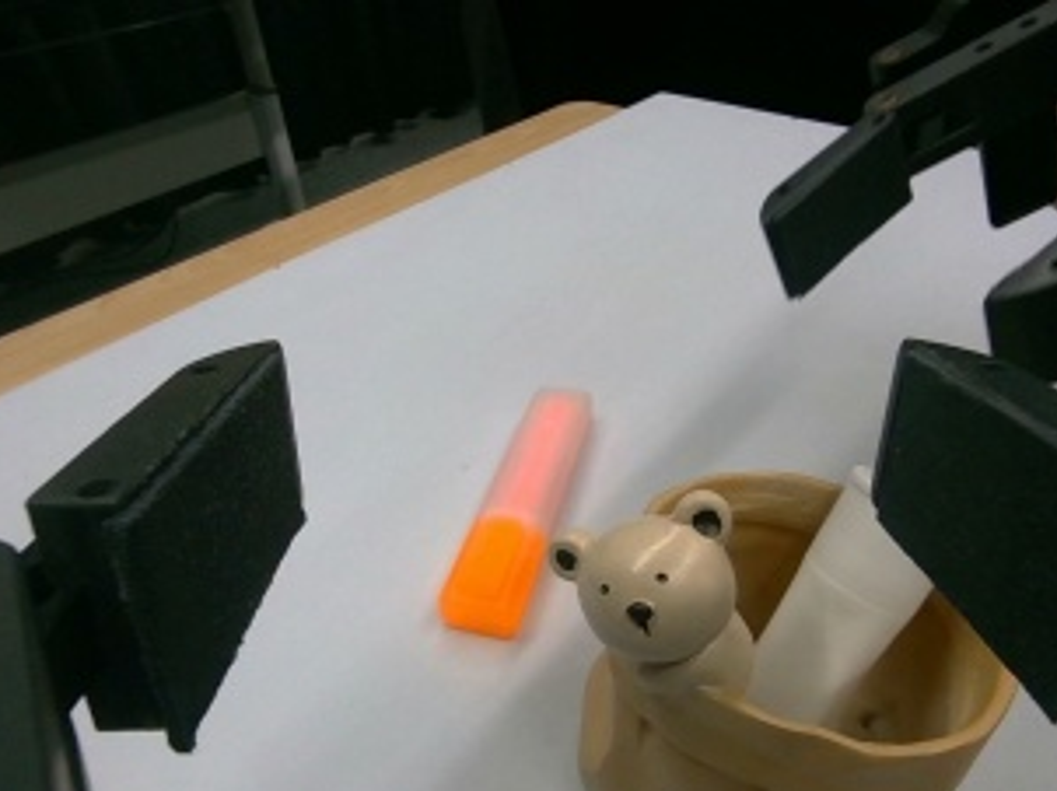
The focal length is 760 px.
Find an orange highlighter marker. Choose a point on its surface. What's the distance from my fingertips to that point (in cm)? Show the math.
Where the fingertips would meet: pixel (568, 387), depth ≈ 10.8 cm
Orange highlighter marker: pixel (502, 554), depth ≈ 24.6 cm
Ahead = object depth - fingertip depth = 24.6 - 10.8 = 13.8 cm
Right of the fingertips ≈ -1.5 cm
Down from the fingertips ≈ 4.8 cm
Straight-line distance = sqrt(ahead^2 + right^2 + down^2) = sqrt(13.8^2 + (-1.5)^2 + 4.8^2) = 14.7 cm
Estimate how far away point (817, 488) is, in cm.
17.5
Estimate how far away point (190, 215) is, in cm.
207.2
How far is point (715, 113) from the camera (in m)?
0.622
